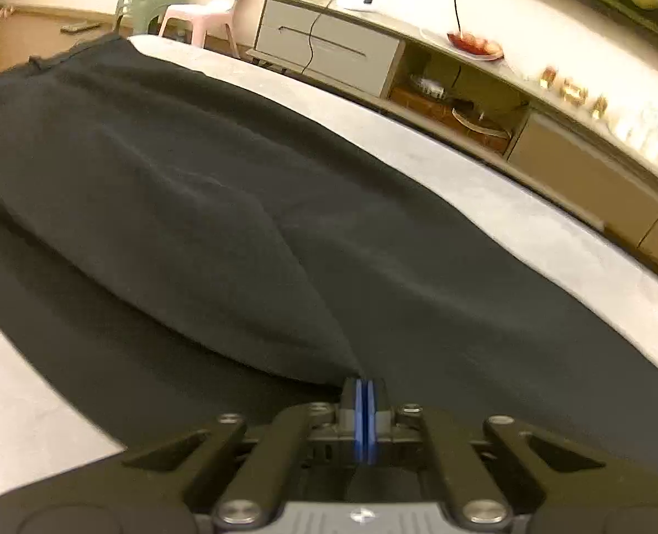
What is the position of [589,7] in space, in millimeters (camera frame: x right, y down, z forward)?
(975, -1039, 1132)

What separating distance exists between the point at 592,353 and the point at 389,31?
4.507 ft

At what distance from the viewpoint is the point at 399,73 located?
1.391m

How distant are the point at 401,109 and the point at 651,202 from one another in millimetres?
953

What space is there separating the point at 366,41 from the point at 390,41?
0.093 m

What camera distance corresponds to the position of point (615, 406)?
8.92 inches

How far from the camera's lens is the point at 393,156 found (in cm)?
40.9

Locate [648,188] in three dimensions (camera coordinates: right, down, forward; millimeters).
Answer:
(1065, -289, 1073)

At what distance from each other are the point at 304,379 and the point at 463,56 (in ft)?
4.737

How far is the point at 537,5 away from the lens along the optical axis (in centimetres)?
124.2

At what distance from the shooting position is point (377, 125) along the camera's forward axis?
0.461 metres

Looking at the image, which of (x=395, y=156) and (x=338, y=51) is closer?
(x=395, y=156)

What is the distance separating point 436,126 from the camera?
4.502 ft

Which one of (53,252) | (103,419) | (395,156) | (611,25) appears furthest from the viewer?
(611,25)

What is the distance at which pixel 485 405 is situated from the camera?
0.184 metres

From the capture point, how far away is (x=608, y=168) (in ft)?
3.668

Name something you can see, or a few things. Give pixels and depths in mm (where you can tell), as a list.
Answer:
- pink chair [211, 9]: 1808 mm
- long low cabinet [338, 49]: 1406 mm
- dark cloth [229, 207]
- pale table [537, 228]: 381 mm

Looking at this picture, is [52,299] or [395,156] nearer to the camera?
[52,299]
